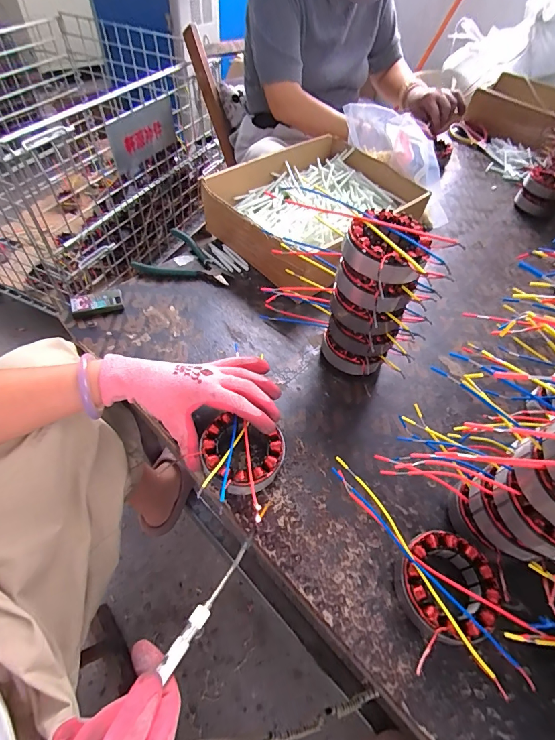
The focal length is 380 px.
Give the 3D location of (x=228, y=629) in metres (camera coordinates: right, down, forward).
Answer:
(-0.099, 0.530, 0.768)

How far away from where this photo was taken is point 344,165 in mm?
713

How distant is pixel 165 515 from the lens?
2.409 ft

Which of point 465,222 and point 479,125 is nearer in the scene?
point 465,222

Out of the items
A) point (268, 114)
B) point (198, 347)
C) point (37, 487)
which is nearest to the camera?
point (37, 487)

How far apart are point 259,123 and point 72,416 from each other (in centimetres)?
91.4

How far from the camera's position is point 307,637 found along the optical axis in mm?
640

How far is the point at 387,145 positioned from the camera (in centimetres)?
69.3

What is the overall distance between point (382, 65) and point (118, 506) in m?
1.196

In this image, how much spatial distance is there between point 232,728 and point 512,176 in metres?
1.283

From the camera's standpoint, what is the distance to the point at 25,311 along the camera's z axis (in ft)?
4.234

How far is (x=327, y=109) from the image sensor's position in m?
0.831

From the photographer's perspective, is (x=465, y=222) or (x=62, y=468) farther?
(x=465, y=222)

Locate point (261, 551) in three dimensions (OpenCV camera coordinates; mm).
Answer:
(-15, 178, 368)

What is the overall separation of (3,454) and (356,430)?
38.1 centimetres

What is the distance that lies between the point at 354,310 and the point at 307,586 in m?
0.284

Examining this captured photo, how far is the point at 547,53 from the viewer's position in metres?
1.044

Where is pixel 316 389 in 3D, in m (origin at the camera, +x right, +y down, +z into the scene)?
(0.050, 0.026, 0.488)

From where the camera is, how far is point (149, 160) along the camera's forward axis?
105.1 centimetres

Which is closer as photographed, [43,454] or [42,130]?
[43,454]

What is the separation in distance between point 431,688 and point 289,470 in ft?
0.721

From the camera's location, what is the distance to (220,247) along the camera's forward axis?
628mm

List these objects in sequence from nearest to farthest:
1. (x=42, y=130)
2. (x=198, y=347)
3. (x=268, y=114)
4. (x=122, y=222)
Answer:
(x=198, y=347), (x=268, y=114), (x=122, y=222), (x=42, y=130)
